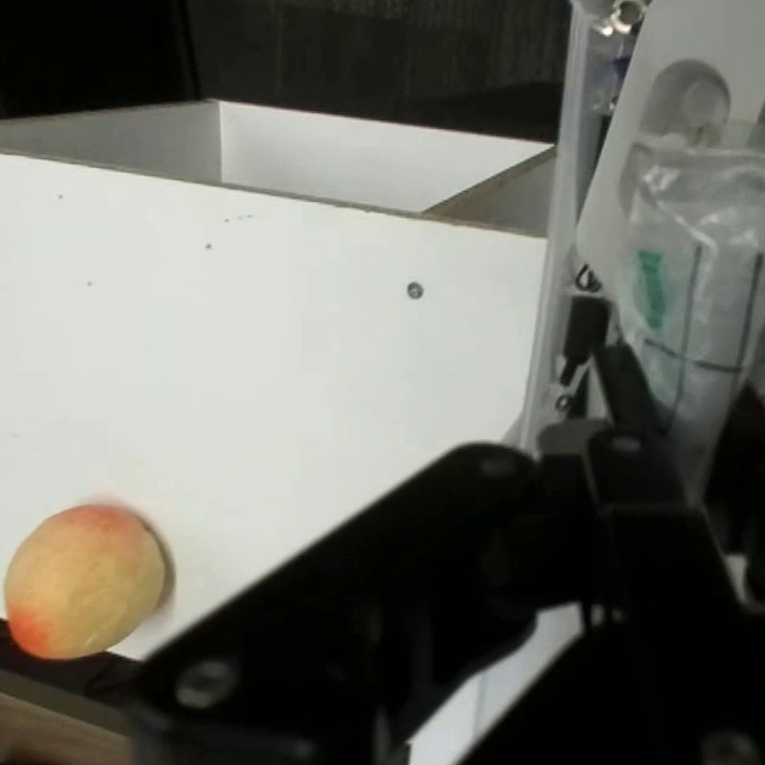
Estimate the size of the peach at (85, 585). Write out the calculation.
Actual span: about 7.4 cm
Edges: (71, 508), (97, 652)
Span in pixels = sqrt((97 - 71)^2 + (652 - 508)^2) = 146 px
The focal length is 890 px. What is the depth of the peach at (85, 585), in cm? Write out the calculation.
Depth = focal length * actual span / span in pixels = 890 * 7.4 / 146 = 45.1 cm
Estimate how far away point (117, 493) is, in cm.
49.5
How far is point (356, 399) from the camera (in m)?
0.432
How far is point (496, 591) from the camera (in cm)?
12.1
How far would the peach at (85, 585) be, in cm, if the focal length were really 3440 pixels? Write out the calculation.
Depth = focal length * actual span / span in pixels = 3440 * 7.4 / 146 = 174.4 cm
